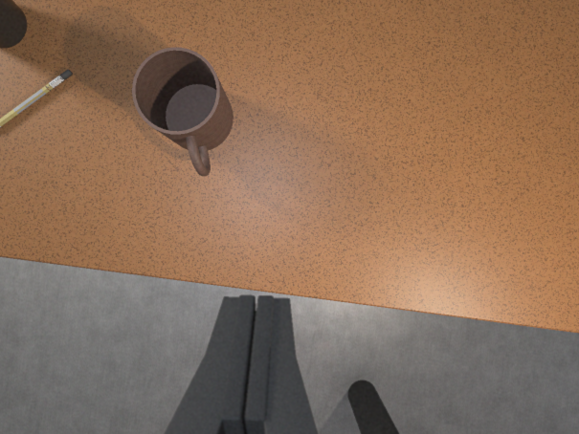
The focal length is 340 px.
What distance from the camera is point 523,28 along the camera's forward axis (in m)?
0.408

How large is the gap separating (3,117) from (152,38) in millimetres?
195

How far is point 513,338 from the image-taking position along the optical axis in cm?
105.5

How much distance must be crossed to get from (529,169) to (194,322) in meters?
0.939

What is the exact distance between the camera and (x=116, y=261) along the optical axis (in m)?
0.400

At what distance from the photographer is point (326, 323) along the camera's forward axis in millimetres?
1044

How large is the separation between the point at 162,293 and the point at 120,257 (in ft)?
2.260

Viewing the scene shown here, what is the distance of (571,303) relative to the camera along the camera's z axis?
411 millimetres

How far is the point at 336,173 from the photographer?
405 mm

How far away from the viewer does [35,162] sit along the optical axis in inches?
15.68

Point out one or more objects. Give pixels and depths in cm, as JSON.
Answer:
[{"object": "pencil", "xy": [30, 100], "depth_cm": 39.1}, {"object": "mug", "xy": [184, 102], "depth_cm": 39.7}]

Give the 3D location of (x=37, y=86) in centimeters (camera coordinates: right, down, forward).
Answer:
(-29.8, -15.5, 39.8)

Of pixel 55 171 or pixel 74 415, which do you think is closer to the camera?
pixel 55 171

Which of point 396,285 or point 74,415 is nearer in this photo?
point 396,285

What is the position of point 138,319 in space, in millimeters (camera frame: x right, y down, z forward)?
(-465, 317, 1034)

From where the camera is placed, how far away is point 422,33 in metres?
0.406

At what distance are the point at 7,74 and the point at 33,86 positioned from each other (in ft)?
0.113

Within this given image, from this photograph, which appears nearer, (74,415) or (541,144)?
(541,144)
